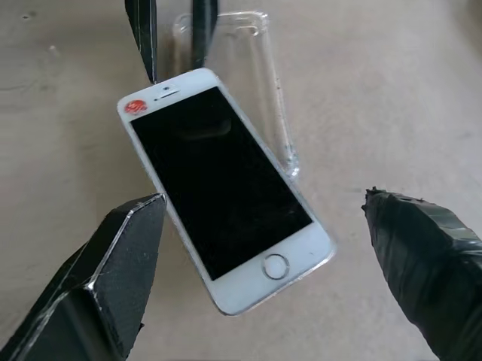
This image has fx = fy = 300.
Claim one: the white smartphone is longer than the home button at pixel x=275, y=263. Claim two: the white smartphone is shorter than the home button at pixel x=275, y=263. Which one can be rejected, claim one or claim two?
Claim two.
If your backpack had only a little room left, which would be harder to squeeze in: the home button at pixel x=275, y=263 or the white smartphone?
The white smartphone.
